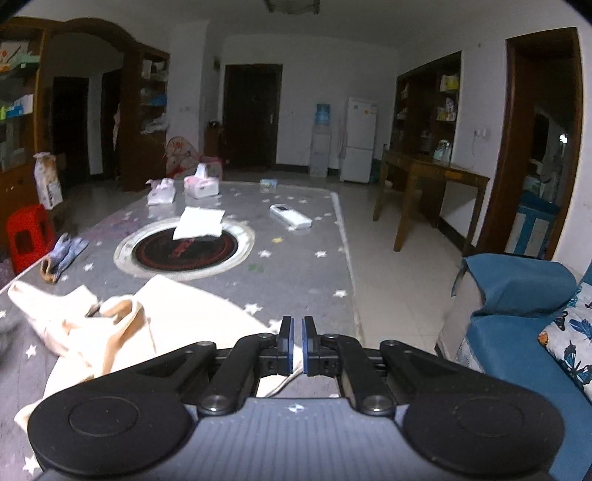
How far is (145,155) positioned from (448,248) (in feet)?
13.345

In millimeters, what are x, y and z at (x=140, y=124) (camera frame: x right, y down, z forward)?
(-2200, -1875, 3138)

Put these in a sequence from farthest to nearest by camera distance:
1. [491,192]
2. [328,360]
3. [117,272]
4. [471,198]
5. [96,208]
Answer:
1. [96,208]
2. [471,198]
3. [491,192]
4. [117,272]
5. [328,360]

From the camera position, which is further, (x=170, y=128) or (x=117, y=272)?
(x=170, y=128)

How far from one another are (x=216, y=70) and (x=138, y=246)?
4699 millimetres

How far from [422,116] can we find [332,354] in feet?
14.555

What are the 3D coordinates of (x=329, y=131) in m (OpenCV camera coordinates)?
(0.589, -2.189, 4.462)

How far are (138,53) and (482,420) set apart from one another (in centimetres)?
429.3

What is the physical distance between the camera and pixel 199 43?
10.238ft

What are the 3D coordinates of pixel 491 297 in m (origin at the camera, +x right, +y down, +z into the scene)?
(0.713, 0.149, 0.812)

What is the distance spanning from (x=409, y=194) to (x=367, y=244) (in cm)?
57.5

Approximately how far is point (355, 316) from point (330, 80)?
4.904m

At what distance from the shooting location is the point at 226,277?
465 mm

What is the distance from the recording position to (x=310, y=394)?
0.893ft

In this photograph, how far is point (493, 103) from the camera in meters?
1.640

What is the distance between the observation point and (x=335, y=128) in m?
4.441

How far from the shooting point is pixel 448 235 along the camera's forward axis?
8.495ft

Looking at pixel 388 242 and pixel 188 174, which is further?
pixel 188 174

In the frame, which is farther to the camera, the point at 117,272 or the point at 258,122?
the point at 258,122

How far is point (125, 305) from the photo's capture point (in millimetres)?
298

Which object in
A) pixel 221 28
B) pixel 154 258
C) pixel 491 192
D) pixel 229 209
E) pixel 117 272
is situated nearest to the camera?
pixel 117 272

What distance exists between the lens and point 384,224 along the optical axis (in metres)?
2.798

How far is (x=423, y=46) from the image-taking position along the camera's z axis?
9.294 ft
